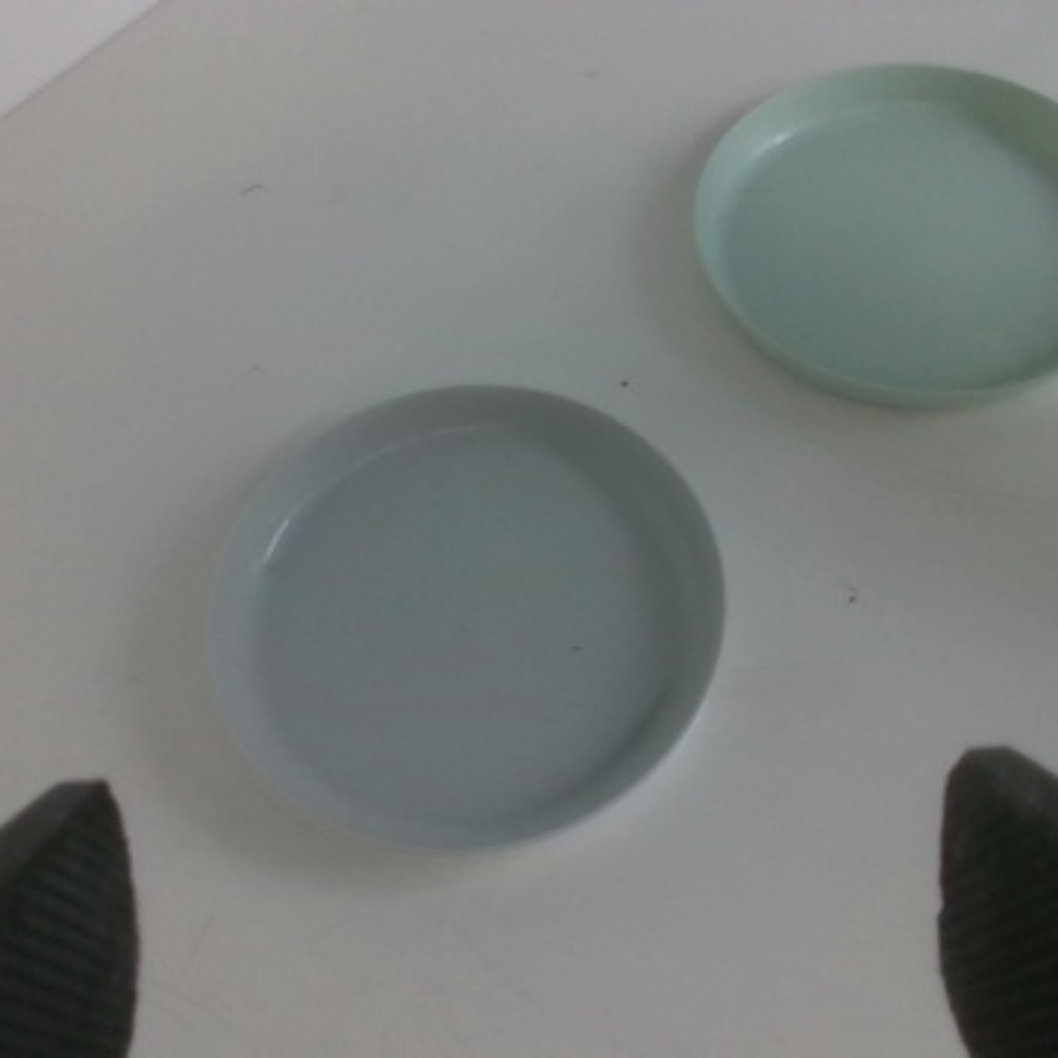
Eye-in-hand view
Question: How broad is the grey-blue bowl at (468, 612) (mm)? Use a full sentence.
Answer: The real width of the grey-blue bowl at (468, 612) is roughly 185 mm.

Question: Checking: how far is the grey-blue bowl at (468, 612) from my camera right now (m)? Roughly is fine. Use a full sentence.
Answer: The depth of the grey-blue bowl at (468, 612) is 0.50 m.

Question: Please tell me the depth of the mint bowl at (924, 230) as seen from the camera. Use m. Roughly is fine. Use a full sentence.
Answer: From the viewpoint of this photo, the mint bowl at (924, 230) is 0.59 m away.

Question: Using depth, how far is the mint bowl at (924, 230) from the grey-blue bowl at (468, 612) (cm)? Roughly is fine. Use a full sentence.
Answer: Measured point to point, the mint bowl at (924, 230) and the grey-blue bowl at (468, 612) are 27 cm apart.

